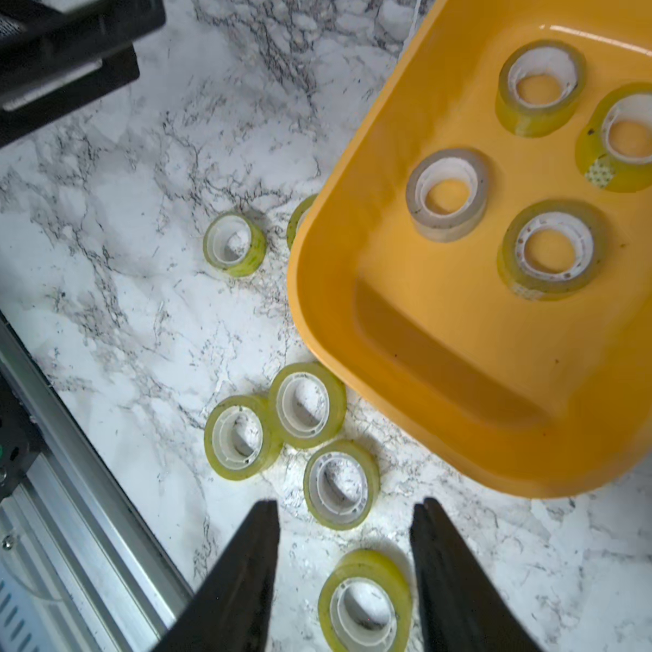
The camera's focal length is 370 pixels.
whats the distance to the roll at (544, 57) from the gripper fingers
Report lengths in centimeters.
Approximately 24.8 centimeters.
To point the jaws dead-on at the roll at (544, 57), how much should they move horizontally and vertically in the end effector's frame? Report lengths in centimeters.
11.2 centimeters to the right and 11.9 centimeters up.
